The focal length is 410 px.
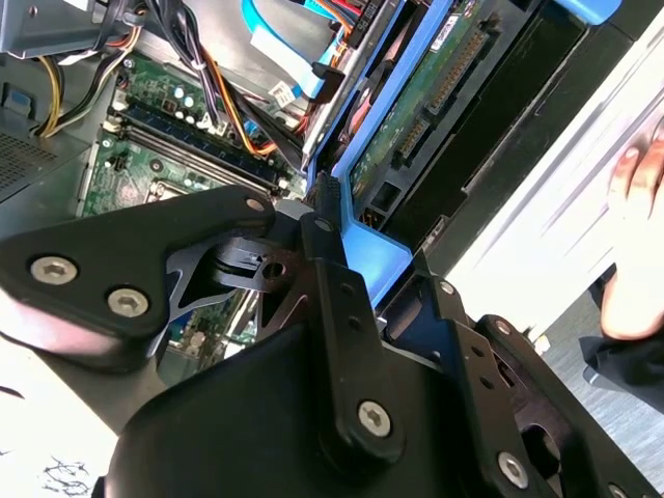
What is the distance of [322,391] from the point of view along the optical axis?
0.067 m

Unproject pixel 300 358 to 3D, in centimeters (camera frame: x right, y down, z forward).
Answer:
(-0.6, 2.0, 7.5)

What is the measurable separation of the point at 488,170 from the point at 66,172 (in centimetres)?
32.8

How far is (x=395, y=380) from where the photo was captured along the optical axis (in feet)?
0.266

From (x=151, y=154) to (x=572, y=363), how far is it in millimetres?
1863

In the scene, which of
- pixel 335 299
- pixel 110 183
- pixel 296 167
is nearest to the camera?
pixel 335 299

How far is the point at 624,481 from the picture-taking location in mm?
79

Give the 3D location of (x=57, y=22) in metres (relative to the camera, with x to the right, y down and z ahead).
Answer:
(-0.147, -0.120, 0.218)

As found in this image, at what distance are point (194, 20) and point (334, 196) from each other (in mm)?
195

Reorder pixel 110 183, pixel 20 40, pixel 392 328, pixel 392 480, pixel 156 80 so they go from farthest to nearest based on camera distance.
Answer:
pixel 110 183 → pixel 156 80 → pixel 20 40 → pixel 392 328 → pixel 392 480

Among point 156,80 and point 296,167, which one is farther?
point 156,80

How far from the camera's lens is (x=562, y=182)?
0.396 m

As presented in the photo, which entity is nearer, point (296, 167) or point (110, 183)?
point (296, 167)

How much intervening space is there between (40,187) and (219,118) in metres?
0.142

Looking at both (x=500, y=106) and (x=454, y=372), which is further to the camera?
(x=500, y=106)

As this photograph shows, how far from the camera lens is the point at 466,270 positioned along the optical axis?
44.6 centimetres

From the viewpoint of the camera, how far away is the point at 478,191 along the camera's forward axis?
21.1 centimetres

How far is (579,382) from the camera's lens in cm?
176.2

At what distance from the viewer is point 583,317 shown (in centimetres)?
154.6

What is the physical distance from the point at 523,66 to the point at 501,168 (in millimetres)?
94

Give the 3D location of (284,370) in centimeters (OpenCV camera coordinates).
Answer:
(-0.8, 2.2, 7.1)

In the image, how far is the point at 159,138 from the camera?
340 mm
